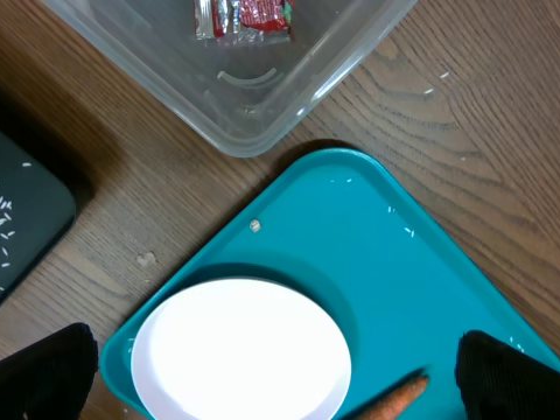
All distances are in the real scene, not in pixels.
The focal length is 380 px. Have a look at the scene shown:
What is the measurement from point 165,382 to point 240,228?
160 millimetres

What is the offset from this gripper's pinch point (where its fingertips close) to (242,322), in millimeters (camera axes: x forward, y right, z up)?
(226, -31, -62)

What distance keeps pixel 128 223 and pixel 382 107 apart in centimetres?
21.3

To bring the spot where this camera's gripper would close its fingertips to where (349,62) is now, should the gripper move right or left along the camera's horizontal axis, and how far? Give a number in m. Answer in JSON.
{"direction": "right", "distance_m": 0.034}

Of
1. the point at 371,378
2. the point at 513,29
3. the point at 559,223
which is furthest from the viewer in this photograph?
the point at 371,378

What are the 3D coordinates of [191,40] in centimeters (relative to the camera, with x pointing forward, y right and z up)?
(25.5, -5.9, 11.5)

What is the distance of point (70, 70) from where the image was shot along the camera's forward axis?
0.859 ft

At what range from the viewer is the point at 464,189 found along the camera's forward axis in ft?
0.984

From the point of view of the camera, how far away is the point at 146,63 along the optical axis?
0.259 metres

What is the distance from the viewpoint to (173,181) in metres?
0.289

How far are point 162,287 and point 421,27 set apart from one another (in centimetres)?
27.4

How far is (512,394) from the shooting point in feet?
0.243

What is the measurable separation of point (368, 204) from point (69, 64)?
23.9 centimetres

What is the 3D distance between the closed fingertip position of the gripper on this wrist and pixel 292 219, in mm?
207

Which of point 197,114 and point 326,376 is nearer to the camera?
point 197,114

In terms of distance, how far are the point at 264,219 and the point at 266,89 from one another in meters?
0.098

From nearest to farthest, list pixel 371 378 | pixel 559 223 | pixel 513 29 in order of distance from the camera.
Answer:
1. pixel 513 29
2. pixel 559 223
3. pixel 371 378

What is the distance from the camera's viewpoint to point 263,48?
25.7 cm

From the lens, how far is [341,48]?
0.856 feet

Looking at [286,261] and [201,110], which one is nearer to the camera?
[201,110]

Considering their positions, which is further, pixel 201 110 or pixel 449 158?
pixel 449 158

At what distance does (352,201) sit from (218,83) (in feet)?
0.436

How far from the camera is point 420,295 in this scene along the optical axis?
1.072 feet

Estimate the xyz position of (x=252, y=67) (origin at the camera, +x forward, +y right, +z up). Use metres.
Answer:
(0.262, -0.019, 0.099)

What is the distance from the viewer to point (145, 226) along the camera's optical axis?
0.986 feet

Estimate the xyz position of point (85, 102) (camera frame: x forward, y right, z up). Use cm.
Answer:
(26.9, -13.9, 7.7)

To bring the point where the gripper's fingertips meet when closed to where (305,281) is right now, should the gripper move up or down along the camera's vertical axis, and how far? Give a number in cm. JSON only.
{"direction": "down", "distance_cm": 2.6}
